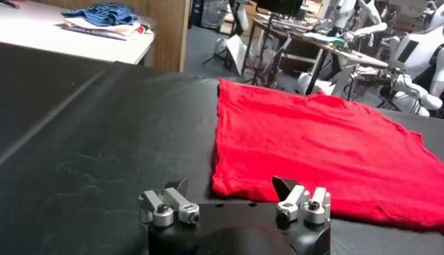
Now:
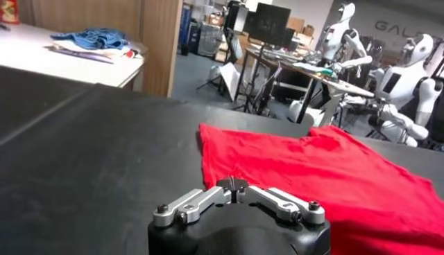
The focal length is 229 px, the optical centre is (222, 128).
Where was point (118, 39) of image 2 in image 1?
[129, 14]
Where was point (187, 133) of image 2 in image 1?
[210, 109]
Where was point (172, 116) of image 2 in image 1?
[193, 92]
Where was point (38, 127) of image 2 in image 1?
[72, 106]
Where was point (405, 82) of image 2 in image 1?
[422, 50]
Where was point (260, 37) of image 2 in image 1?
[268, 6]
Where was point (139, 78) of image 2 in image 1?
[149, 54]
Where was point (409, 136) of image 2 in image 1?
[422, 107]
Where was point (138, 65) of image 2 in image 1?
[149, 41]
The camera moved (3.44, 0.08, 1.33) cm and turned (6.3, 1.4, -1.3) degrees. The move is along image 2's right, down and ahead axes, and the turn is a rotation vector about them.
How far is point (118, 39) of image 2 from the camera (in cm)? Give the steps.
Match in image 1: (129, 14)
Lens distortion: small
Without the rotation = (129, 14) rotated by (-6.3, -1.4, 1.3) degrees = (129, 41)
Parallax in x = 129 - 118 = 11 px
Pixels from centre = 129 - 222 = -93 px
Depth = (focal length * move right - pixels from centre * move ahead) / parallax = (229 * 3.44 - (-93) * 1.33) / 11 = (787.76 - (-123.69)) / 11 = 911.45 / 11 = 82.9 cm
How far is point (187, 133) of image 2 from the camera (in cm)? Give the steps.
Match in image 1: (210, 109)
Lens distortion: small
Without the rotation = (210, 109) rotated by (-6.3, -1.4, 1.3) degrees = (205, 134)
Parallax in x = 205 - 187 = 18 px
Pixels from centre = 205 - 222 = -17 px
Depth = (focal length * move right - pixels from centre * move ahead) / parallax = (229 * 3.44 - (-17) * 1.33) / 18 = (787.76 - (-22.61)) / 18 = 810.37 / 18 = 45.0 cm
